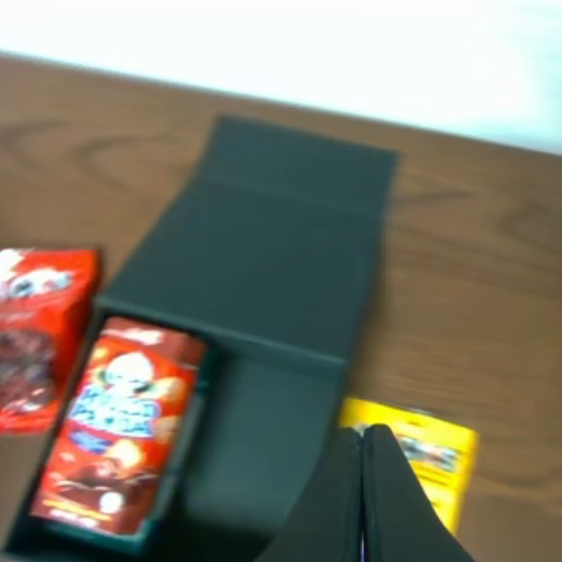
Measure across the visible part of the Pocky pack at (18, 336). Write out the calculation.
Physical size ≈ 16.3 cm
Endpoints: (11, 433), (25, 250)
Size in pixels = sqrt((25 - 11)^2 + (433 - 250)^2) = 184 px
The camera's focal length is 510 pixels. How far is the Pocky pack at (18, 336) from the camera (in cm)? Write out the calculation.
Depth = focal length * physical size / size in pixels = 510 * 16.3 / 184 = 45.2 cm
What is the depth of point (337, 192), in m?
0.515
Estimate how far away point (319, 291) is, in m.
0.427
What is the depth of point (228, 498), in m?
0.420
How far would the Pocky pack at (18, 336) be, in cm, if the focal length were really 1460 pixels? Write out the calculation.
Depth = focal length * physical size / size in pixels = 1460 * 16.3 / 184 = 129.3 cm
